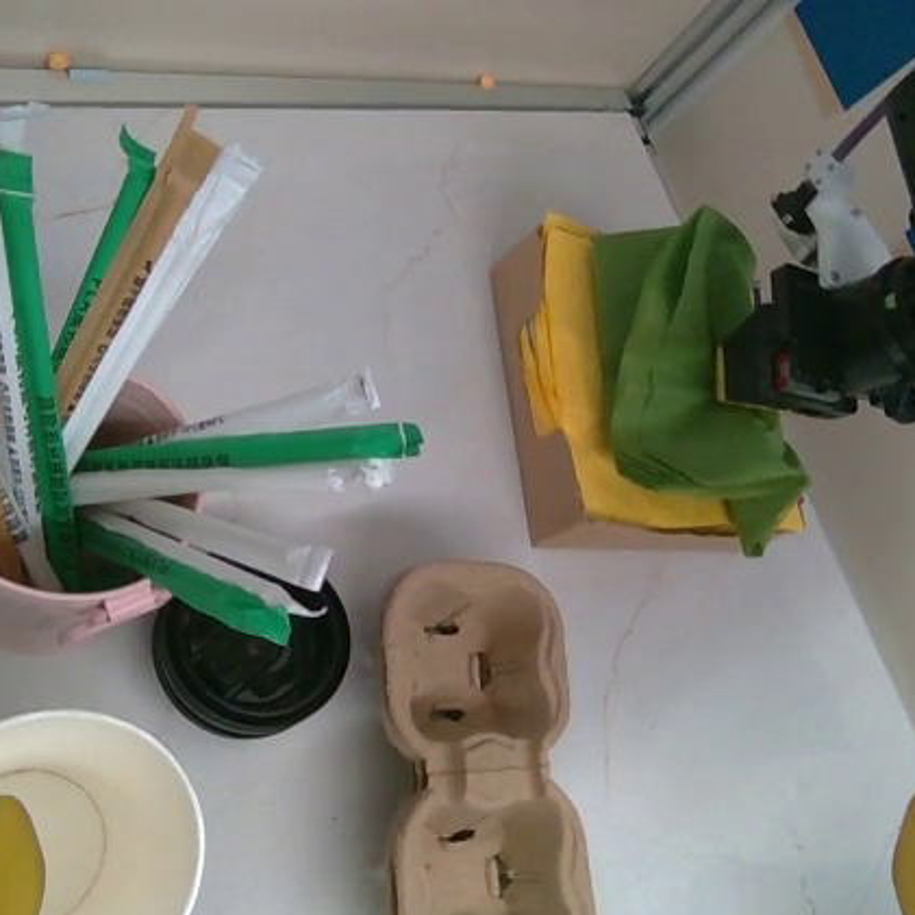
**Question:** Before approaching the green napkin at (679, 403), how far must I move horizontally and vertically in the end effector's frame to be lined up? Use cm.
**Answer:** right: 12.9, down: 8.3

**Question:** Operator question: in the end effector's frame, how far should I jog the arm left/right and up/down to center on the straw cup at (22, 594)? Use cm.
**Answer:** left: 14.9, down: 7.6

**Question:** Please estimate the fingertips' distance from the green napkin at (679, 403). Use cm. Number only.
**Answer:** 44.2

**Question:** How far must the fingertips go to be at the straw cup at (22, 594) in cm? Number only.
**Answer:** 24.5

